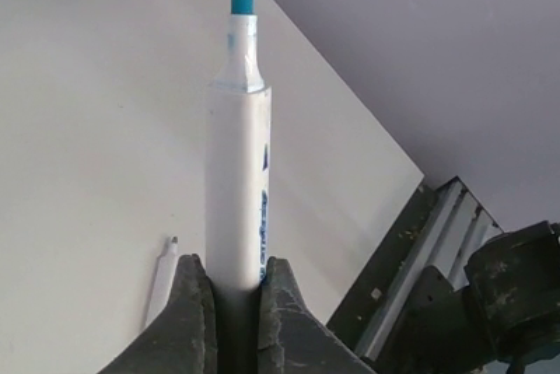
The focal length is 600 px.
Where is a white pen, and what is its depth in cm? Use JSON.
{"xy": [235, 133], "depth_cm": 10.2}
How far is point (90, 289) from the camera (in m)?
0.354
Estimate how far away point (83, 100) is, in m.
0.435
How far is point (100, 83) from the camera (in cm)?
45.6
